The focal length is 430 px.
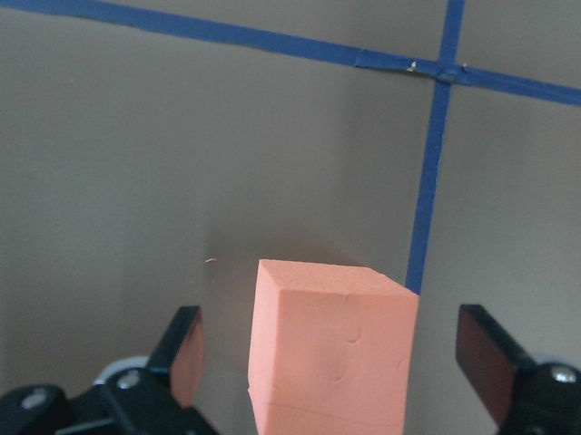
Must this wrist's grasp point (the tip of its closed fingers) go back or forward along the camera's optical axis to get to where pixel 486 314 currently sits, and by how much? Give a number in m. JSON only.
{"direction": "back", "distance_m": 0.023}

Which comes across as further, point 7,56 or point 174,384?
point 7,56

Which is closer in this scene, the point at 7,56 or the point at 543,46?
the point at 7,56

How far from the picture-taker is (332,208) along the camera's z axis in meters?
0.220

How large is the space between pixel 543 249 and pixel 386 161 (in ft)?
0.361

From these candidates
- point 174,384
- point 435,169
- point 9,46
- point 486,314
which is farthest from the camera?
point 435,169

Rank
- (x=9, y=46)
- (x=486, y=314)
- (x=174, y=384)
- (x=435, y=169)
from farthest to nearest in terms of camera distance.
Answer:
(x=435, y=169), (x=9, y=46), (x=486, y=314), (x=174, y=384)

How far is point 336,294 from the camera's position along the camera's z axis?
16.0 centimetres

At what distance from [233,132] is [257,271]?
7.0cm

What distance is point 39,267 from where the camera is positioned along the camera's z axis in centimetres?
19.5

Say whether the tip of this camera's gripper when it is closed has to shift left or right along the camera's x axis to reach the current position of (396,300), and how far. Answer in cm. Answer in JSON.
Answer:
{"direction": "right", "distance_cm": 2.7}

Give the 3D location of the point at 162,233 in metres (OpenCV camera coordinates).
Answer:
(-0.065, 0.008, 0.205)

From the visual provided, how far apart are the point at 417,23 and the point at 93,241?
196 mm

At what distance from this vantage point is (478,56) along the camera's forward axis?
0.754ft

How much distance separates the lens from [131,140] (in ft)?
0.653

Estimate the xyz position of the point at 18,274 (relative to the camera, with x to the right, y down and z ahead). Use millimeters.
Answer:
(-128, 27, 194)

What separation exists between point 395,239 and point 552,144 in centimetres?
10.9

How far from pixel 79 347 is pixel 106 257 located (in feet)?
0.147

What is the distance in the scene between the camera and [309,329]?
0.159m

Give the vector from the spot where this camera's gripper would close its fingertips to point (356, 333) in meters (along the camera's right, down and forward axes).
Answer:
(0.011, 0.006, 0.003)

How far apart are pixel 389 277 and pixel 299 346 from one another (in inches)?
3.45

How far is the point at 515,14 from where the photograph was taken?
0.761 feet

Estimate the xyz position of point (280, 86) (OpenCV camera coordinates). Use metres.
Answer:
(-0.008, -0.064, 0.211)

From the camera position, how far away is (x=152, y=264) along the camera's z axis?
0.672ft

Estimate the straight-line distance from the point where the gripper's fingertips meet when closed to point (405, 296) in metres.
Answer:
0.032

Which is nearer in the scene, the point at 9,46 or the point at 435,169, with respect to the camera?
the point at 9,46

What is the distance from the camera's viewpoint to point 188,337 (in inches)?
4.99
